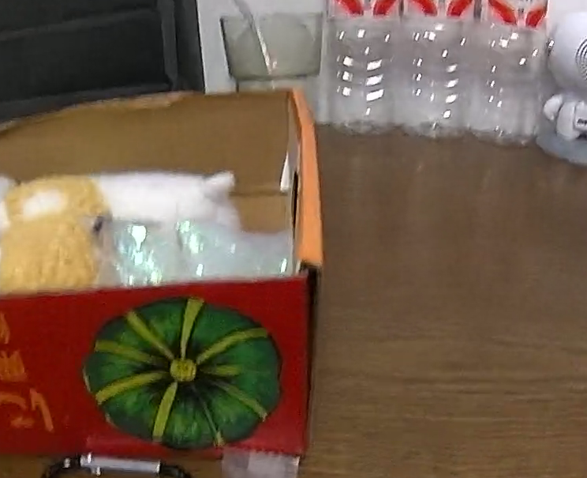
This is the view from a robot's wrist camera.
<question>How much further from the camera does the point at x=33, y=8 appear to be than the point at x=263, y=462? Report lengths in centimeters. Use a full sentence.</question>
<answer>With the point at x=263, y=462 set to zero depth, the point at x=33, y=8 sits at 23.9cm.</answer>
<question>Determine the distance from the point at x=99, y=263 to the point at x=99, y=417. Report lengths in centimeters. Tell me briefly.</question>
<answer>Straight-line distance, the point at x=99, y=263 to the point at x=99, y=417: 7.0cm.</answer>
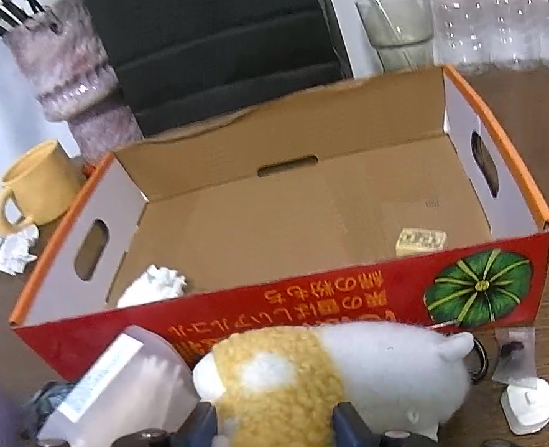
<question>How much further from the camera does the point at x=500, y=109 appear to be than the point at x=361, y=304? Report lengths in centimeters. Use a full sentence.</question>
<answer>With the point at x=361, y=304 set to zero depth, the point at x=500, y=109 sits at 19.5cm.</answer>
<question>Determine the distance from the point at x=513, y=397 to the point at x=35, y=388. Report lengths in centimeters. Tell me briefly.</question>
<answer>Straight-line distance, the point at x=513, y=397 to the point at x=35, y=388: 34.0cm.</answer>
